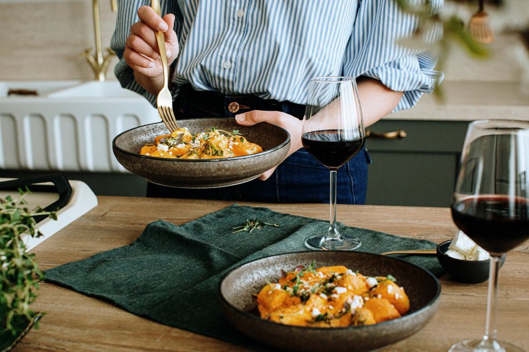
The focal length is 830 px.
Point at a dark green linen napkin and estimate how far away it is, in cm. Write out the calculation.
Location: (201, 264)
Opposite edges: (50, 281), (431, 241)
Apparent span = √((431 - 50)² + (281 - 241)²) = 383 px
Actual span ≈ 48.0 cm
Distance = focal length × actual span / apparent span = 830 × 48.0 / 383 = 104.0 cm
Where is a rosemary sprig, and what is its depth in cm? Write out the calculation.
Location: (253, 226)
Opposite edges: (231, 229), (278, 223)
Apparent span = √((278 - 231)² + (229 - 223)²) = 47 px
Actual span ≈ 6.6 cm
Distance = focal length × actual span / apparent span = 830 × 6.6 / 47 = 116.6 cm
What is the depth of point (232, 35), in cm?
139.7
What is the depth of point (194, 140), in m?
1.111
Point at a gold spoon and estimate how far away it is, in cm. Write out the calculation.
Location: (411, 251)
Opposite edges: (380, 253), (436, 251)
Apparent span = √((436 - 380)² + (253 - 251)²) = 56 px
Actual span ≈ 7.1 cm
Distance = focal length × actual span / apparent span = 830 × 7.1 / 56 = 105.2 cm
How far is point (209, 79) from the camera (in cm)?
138.4
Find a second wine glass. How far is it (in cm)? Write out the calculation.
Location: (334, 143)
Opposite edges: (332, 249), (334, 77)
Apparent span = √((334 - 332)² + (249 - 77)²) = 172 px
Actual span ≈ 22.0 cm
Distance = focal length × actual span / apparent span = 830 × 22.0 / 172 = 106.2 cm
